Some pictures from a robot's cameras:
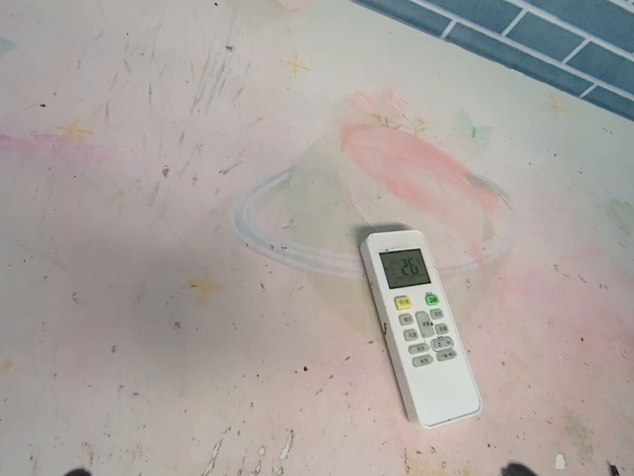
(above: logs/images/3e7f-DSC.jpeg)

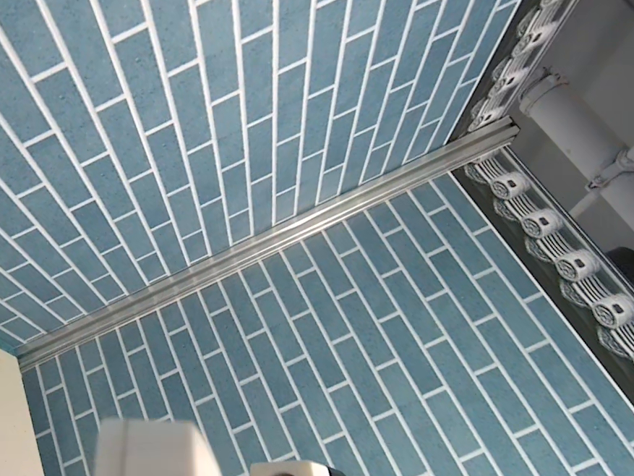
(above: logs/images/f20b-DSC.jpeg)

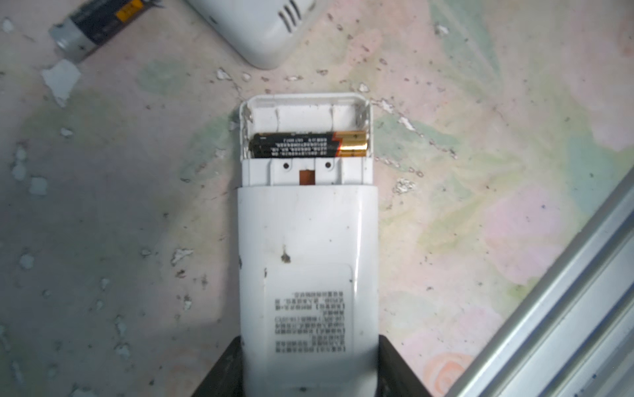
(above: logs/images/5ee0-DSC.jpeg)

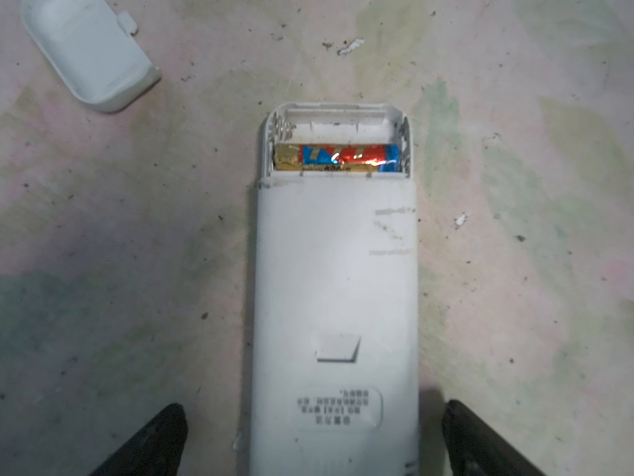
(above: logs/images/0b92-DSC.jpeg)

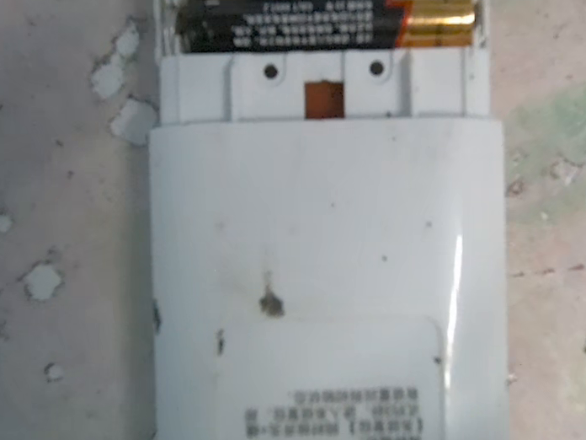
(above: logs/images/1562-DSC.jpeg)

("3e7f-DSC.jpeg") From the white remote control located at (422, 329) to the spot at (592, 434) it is 17.2 centimeters.
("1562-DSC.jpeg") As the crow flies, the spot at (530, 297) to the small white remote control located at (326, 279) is 3.9 centimeters.
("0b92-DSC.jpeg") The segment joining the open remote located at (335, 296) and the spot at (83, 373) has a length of 9.7 centimeters.
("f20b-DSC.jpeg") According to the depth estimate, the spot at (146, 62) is 46.4 centimeters from the camera.
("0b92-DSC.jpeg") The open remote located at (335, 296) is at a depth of 8.5 centimeters.
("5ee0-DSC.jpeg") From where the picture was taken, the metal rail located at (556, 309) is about 12.1 centimeters away.
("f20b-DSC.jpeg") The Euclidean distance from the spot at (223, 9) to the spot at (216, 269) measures 46.9 centimeters.
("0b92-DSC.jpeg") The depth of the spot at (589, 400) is 9.3 centimeters.
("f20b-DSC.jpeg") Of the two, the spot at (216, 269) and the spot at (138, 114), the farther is the spot at (216, 269).
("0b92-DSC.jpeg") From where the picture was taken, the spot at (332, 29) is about 11.3 centimeters away.
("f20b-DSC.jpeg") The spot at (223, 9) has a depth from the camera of 47.1 centimeters.
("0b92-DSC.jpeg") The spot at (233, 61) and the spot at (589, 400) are 17.8 centimeters apart.
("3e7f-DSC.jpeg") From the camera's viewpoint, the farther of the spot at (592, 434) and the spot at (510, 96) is the spot at (510, 96).
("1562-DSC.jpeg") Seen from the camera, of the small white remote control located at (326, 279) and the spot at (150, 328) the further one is the spot at (150, 328).
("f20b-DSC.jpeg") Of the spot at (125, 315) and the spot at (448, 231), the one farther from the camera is the spot at (448, 231).
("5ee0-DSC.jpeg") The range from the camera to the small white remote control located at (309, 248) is 8.1 centimeters.
